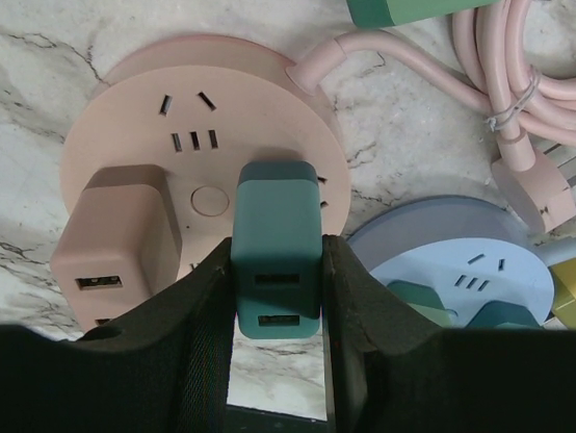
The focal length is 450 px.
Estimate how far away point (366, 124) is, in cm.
18.8
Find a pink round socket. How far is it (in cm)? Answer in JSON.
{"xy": [191, 105], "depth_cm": 14.9}
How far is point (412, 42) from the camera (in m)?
0.169
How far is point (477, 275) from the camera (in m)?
0.203
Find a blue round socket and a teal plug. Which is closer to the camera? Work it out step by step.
Blue round socket: at (482, 262), depth ≈ 19.9 cm
Teal plug: at (277, 235), depth ≈ 12.6 cm
Depths: 12.6 < 19.9
Closer: teal plug
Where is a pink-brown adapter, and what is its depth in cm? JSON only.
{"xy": [119, 235], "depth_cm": 13.3}
